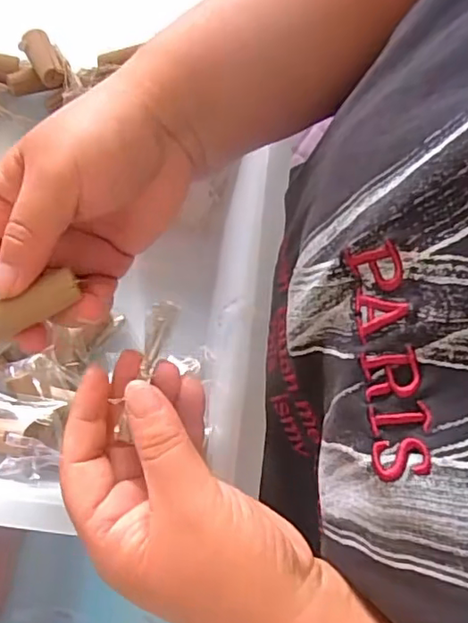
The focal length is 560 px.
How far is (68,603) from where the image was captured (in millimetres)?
359

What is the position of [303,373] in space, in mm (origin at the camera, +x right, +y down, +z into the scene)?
(29, 30, 264)

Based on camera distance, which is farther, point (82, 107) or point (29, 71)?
point (29, 71)

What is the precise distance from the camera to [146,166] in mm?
246

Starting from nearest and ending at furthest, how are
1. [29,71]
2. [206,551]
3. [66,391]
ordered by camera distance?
[206,551], [66,391], [29,71]

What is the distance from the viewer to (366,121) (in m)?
0.232

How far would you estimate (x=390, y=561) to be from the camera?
212 millimetres

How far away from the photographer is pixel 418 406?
0.208m

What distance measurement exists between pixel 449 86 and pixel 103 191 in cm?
12.9

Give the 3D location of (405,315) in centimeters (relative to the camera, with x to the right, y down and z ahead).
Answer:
(5.8, 0.2, 20.8)

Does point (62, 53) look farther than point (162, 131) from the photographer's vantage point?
Yes

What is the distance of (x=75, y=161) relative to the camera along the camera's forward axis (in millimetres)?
221

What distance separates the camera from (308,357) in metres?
0.258

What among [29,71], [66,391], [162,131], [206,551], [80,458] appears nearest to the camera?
[206,551]

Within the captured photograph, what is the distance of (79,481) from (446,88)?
195 mm

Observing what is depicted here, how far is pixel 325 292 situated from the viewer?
0.235m

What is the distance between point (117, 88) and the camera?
0.786ft

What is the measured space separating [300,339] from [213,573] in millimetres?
106

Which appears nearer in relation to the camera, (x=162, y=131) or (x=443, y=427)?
(x=443, y=427)

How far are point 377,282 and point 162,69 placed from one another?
126 millimetres

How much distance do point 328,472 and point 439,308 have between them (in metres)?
0.087

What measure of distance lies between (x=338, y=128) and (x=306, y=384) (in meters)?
0.111

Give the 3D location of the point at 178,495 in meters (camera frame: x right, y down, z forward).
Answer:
(-0.022, 0.071, 0.208)
